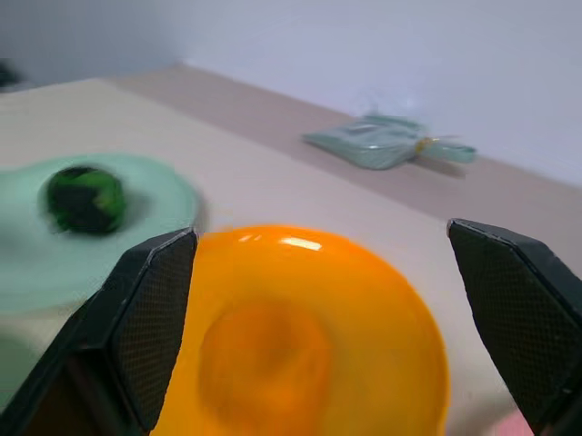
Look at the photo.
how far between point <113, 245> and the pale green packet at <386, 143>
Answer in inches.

14 inches.

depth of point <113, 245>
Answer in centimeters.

29 centimeters.

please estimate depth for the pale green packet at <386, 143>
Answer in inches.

19 inches.

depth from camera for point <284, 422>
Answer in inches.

7 inches.

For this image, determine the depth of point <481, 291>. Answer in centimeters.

8 centimeters.

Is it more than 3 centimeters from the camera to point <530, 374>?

Yes.

